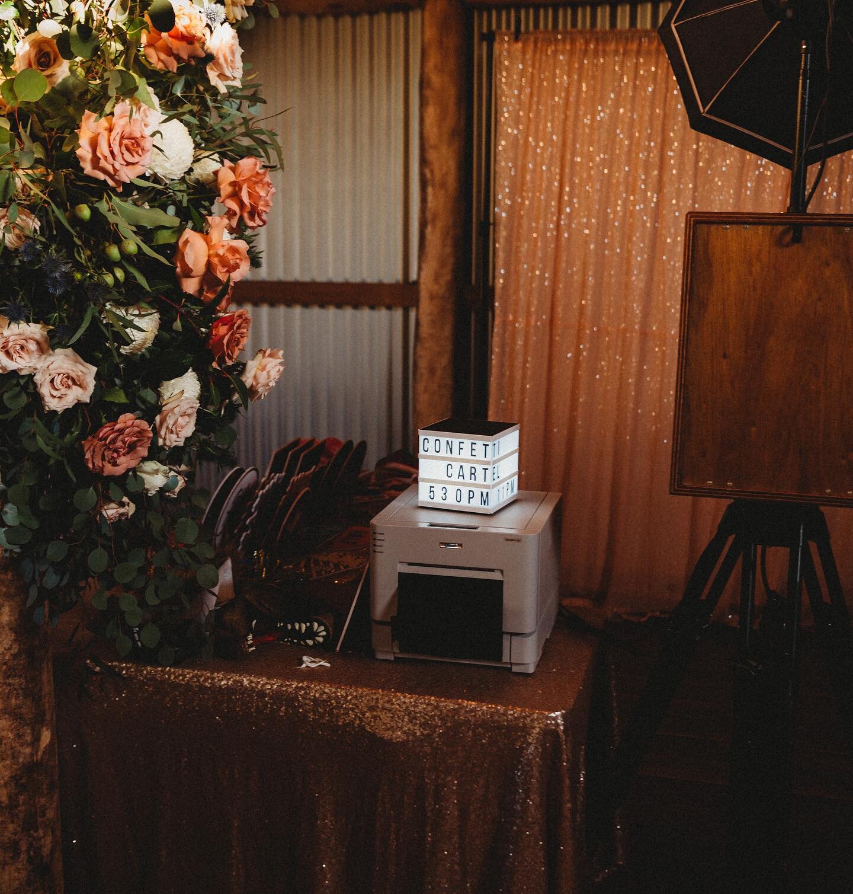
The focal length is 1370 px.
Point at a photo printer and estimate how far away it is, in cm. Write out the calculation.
Position in the image: (465, 581)
Edge pixels: (371, 590), (558, 572)
Apparent size = sqrt((558 - 371)**2 + (590 - 572)**2) = 188 px
Actual size ~ 31.2 cm
Depth = focal length * actual size / apparent size = 1370 * 31.2 / 188 = 227.4 cm
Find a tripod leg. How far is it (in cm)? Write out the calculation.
Position in the image: (767, 736)
Edge pixels: (751, 888), (799, 524)
Apparent size = sqrt((799 - 751)**2 + (888 - 524)**2) = 367 px
Actual size ~ 61.7 cm
Depth = focal length * actual size / apparent size = 1370 * 61.7 / 367 = 230.3 cm
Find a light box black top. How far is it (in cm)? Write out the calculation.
Position in the image: (470, 427)
Edge pixels: (423, 427), (513, 427)
Apparent size = 513 - 423 = 90 px
Actual size ~ 15.8 cm
Depth = focal length * actual size / apparent size = 1370 * 15.8 / 90 = 240.5 cm
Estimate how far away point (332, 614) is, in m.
2.38
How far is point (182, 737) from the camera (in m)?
2.29
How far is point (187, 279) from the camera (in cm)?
196.3
